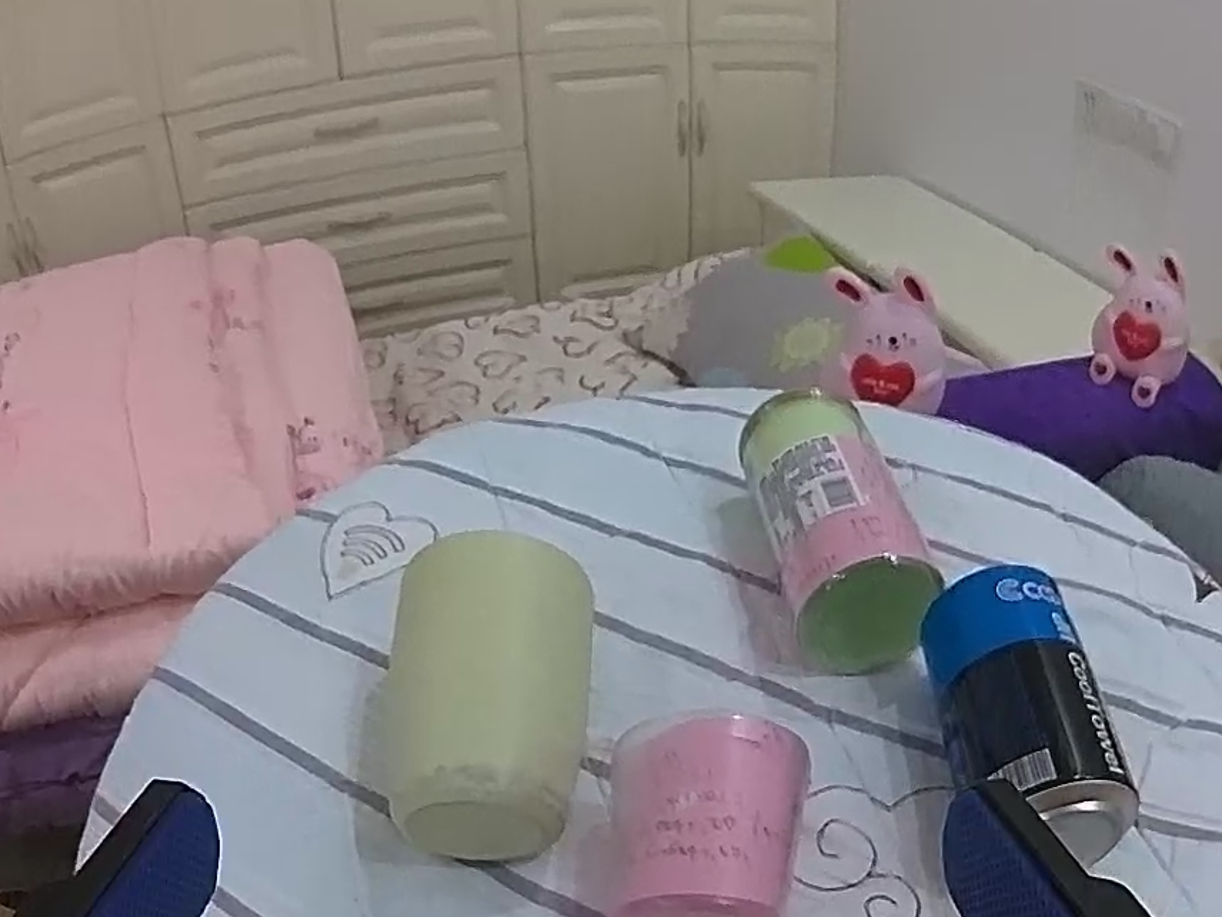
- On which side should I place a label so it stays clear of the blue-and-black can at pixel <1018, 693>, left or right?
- Left.
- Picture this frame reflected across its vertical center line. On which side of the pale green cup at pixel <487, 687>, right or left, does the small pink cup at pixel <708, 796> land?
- Left.
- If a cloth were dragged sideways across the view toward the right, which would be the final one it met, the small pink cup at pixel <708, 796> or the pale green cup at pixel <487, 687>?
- The small pink cup.
